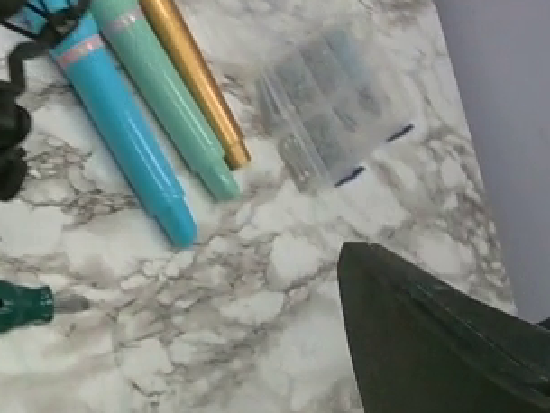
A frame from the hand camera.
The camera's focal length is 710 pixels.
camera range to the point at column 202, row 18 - 25.9 in
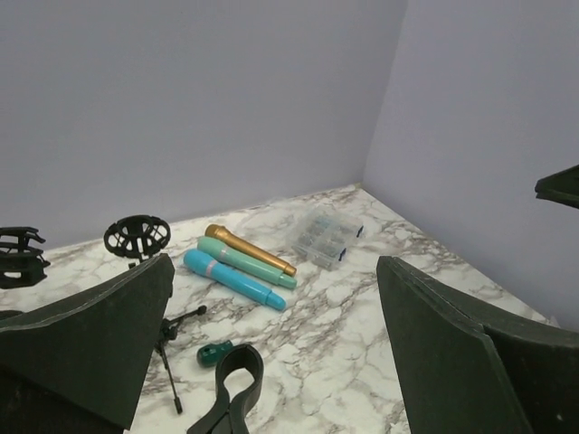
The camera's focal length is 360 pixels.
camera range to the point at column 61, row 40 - 23.0 in
